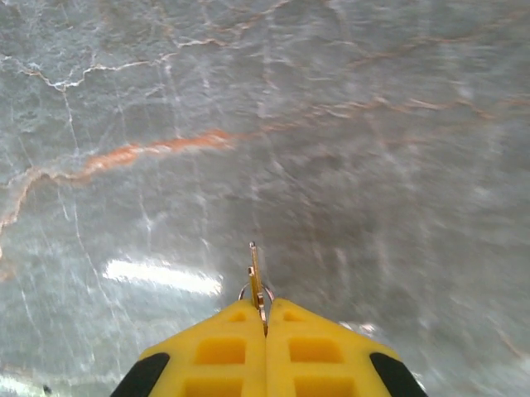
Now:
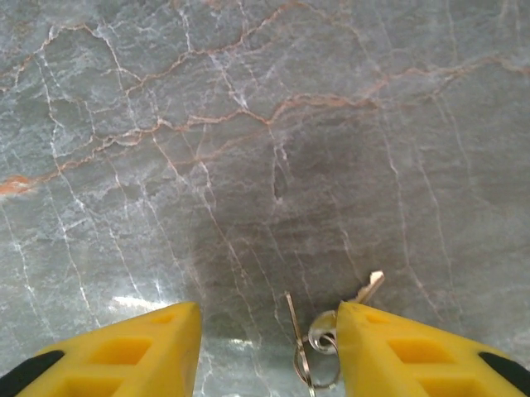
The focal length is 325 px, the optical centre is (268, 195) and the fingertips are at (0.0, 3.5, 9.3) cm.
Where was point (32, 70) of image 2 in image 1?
[255, 30]
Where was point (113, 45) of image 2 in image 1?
[346, 19]
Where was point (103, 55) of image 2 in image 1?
[333, 26]
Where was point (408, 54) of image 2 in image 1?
out of view
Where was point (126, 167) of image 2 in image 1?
[333, 137]
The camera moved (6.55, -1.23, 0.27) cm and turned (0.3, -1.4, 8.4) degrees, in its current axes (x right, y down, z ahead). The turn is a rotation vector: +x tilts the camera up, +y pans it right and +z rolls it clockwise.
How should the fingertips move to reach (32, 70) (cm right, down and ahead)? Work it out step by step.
Match in image 1: (255, 30)
Lens distortion: small
Without the rotation = (255, 30) rotated by (-0.3, 1.4, -8.4) degrees = (239, 35)
Parallax in x = 239 - 32 = 207 px
Pixels from centre = 239 - 268 = -29 px
Depth = (focal length * move right - pixels from centre * move ahead) / parallax = (325 * 6.55 - (-29) * 0.27) / 207 = (2128.75 - (-7.83)) / 207 = 2136.58 / 207 = 10.3 cm
Right of the camera = (x - centre x) * depth / focal length = (32 - 268) * 10.3 / 325 = -7.5 cm
Down from the camera = (y - centre y) * depth / focal length = (70 - 195) * 10.3 / 325 = -4.0 cm
From the fingertips = (right, down, depth) - fingertips = (-7.5, -4.0, 10.3) - (0.0, 3.5, 9.3) = (-7.5, -7.5, 1.0) cm
Between the fingers? no
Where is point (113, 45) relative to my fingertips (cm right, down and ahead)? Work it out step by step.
Match in image 1: (346, 19)
Lens distortion: small
Without the rotation = (346, 19) rotated by (-0.3, 1.4, -8.4) degrees = (328, 10)
Parallax in x = 328 - 113 = 215 px
Pixels from centre = 328 - 268 = 60 px
Depth = (focal length * move right - pixels from centre * move ahead) / parallax = (325 * 6.55 - 60 * 0.27) / 215 = (2128.75 - 16.2) / 215 = 2112.55 / 215 = 9.8 cm
Right of the camera = (x - centre x) * depth / focal length = (113 - 268) * 9.8 / 325 = -4.7 cm
Down from the camera = (y - centre y) * depth / focal length = (45 - 195) * 9.8 / 325 = -4.5 cm
From the fingertips = (right, down, depth) - fingertips = (-4.7, -4.5, 9.8) - (0.0, 3.5, 9.3) = (-4.7, -8.0, 0.5) cm
Between the fingers? no
